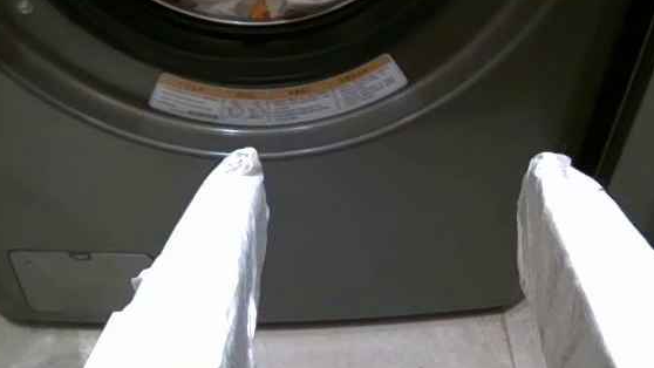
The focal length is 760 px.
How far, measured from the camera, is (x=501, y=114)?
746 millimetres

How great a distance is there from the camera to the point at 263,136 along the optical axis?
743 millimetres

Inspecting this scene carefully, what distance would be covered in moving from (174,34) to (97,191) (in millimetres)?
174

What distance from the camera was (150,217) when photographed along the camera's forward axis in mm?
799

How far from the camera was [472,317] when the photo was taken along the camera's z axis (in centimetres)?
97.6

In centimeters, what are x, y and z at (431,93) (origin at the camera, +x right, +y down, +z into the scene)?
(9.7, -8.5, 73.2)

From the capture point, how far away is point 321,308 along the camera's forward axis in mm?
923

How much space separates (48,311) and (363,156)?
1.421 ft

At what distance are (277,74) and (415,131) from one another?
0.472 feet

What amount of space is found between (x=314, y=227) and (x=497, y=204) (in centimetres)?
19.9

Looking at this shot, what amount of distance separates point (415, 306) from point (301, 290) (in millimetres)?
147

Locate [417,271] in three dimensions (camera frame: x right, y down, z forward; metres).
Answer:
(0.104, 0.103, 0.897)

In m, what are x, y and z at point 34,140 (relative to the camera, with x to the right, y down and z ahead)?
(-0.278, -0.041, 0.727)

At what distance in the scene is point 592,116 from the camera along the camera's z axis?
0.80m

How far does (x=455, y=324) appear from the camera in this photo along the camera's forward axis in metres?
0.97

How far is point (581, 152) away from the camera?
2.734 ft

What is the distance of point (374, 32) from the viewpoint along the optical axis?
0.73 meters

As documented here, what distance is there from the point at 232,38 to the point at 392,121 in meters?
0.18
